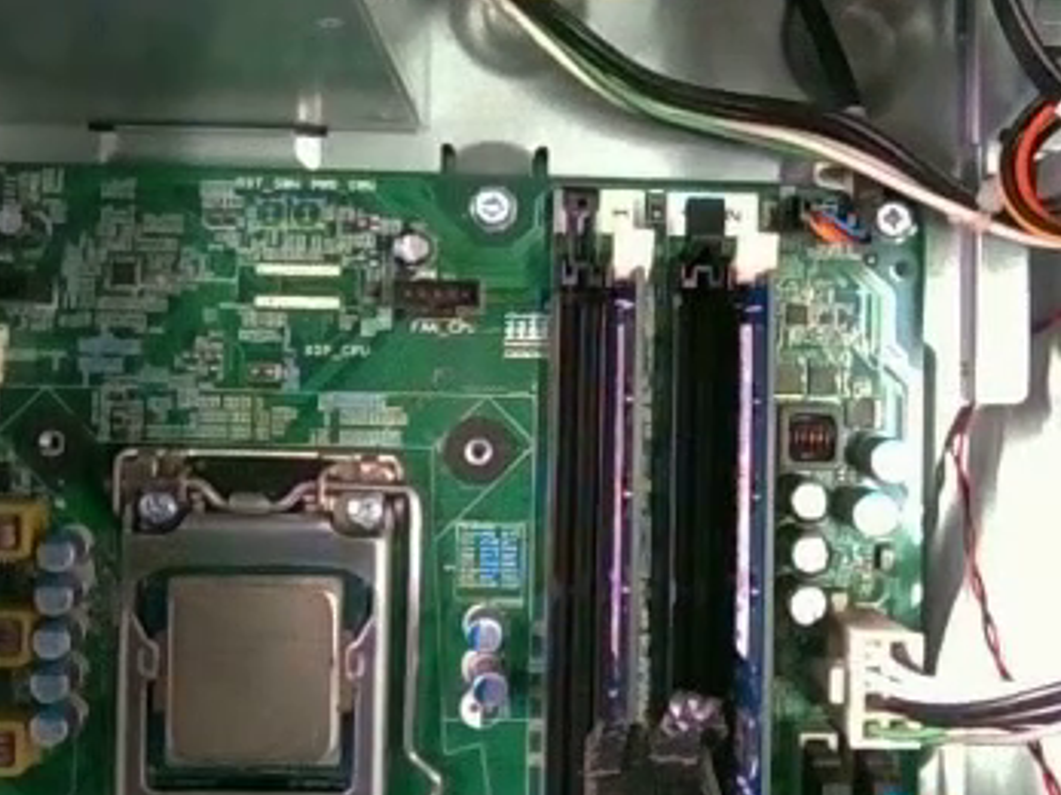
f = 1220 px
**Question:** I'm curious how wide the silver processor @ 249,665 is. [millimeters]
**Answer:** 30 mm wide.

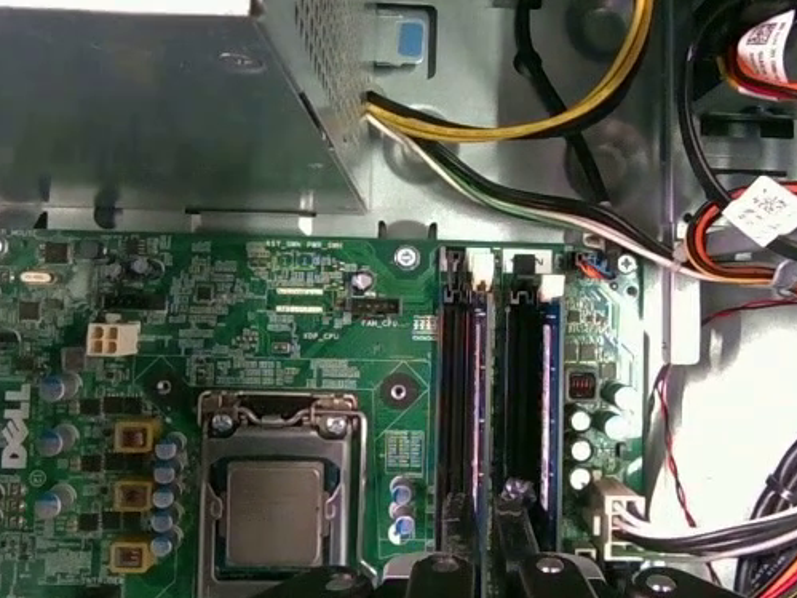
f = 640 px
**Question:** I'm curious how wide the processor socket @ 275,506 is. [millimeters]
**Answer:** 30 mm wide.

